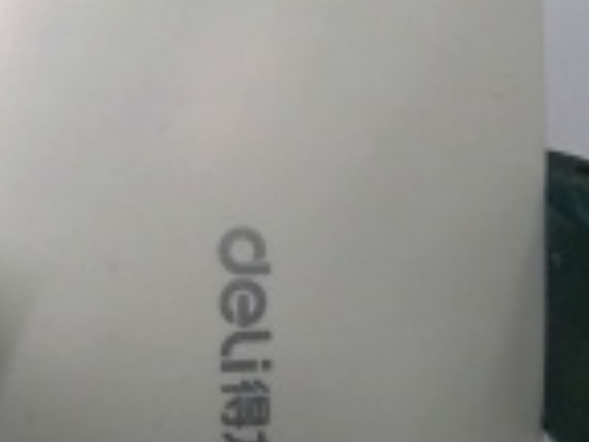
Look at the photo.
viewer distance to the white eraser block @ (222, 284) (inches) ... 3.4
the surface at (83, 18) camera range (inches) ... 3.4
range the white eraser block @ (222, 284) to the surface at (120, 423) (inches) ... 0.7
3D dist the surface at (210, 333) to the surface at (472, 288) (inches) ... 1.1
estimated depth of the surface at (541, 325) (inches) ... 3.8
